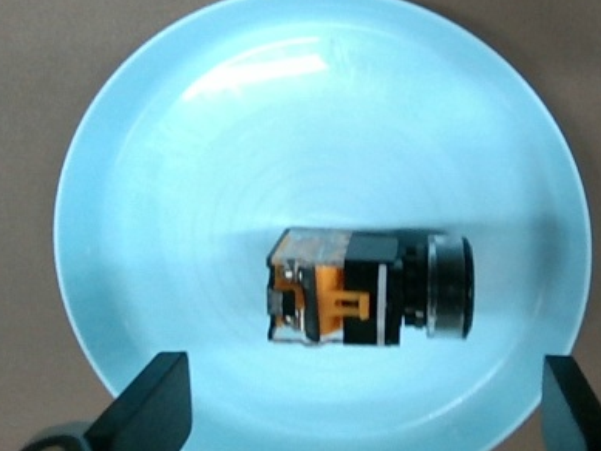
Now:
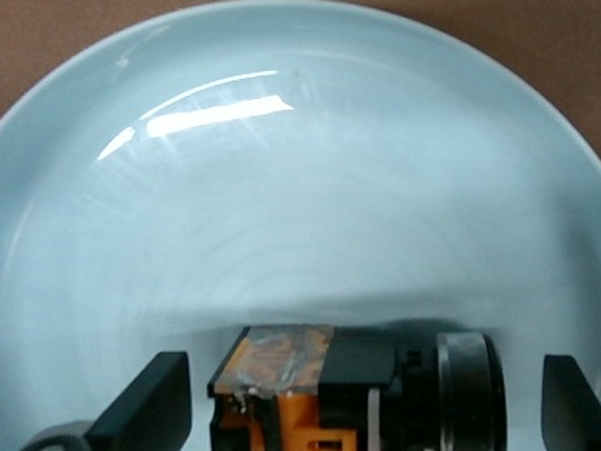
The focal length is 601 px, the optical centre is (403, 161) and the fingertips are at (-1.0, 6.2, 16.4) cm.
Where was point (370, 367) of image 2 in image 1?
[380, 251]
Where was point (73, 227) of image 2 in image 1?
[160, 149]
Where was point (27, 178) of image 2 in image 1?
[131, 111]
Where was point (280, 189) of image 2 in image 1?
[316, 126]
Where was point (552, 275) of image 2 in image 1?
[513, 199]
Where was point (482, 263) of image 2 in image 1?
[463, 187]
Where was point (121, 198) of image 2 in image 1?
[197, 129]
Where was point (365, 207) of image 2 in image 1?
[378, 142]
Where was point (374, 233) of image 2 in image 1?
[384, 162]
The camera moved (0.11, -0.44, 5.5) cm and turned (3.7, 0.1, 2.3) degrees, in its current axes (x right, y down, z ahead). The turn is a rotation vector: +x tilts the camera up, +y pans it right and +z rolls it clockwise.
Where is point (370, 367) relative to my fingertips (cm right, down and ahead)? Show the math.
Match in image 1: (380, 251)
Lens distortion: small
With the camera's turn undone = (380, 251) rotated by (-3.7, -0.1, -2.3) degrees = (383, 292)
Shift in y = 292 - 367 = -75 px
Pixels from centre = 292 - 161 = 131 px
Depth = (focal length * move down - pixels from centre * move ahead) / shift = (601 * (-0.44) - 131 * 5.5) / (-75) = (-264.44 - 720.5) / (-75) = -984.94 / (-75) = 13.1 cm
Right of the camera = (x - centre x) * depth / focal length = (370 - 403) * 13.1 / 601 = -0.7 cm
Down from the camera = (y - centre y) * depth / focal length = (367 - 161) * 13.1 / 601 = 4.5 cm
From the fingertips = (right, down, depth) - fingertips = (-0.7, 4.5, 13.1) - (-1.0, 6.2, 16.4) = (0.3, -1.7, -3.3) cm
Is that point where the fingertips would close? no
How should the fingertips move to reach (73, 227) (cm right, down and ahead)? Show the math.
Match in image 1: (160, 149)
Lens distortion: small
With the camera's turn undone = (160, 149) rotated by (-3.7, -0.1, -2.3) degrees = (159, 198)
Shift in x = 159 - 73 = 86 px
Pixels from centre = 159 - 403 = -244 px
Depth = (focal length * move right - pixels from centre * move ahead) / shift = (601 * 0.11 - (-244) * 5.5) / 86 = (66.11 - (-1342)) / 86 = 1408.11 / 86 = 16.4 cm
Right of the camera = (x - centre x) * depth / focal length = (73 - 403) * 16.4 / 601 = -9.0 cm
Down from the camera = (y - centre y) * depth / focal length = (227 - 161) * 16.4 / 601 = 1.8 cm
From the fingertips = (right, down, depth) - fingertips = (-9.0, 1.8, 16.4) - (-1.0, 6.2, 16.4) = (-8.0, -4.4, 0.0) cm
Is that point where the fingertips would close? no
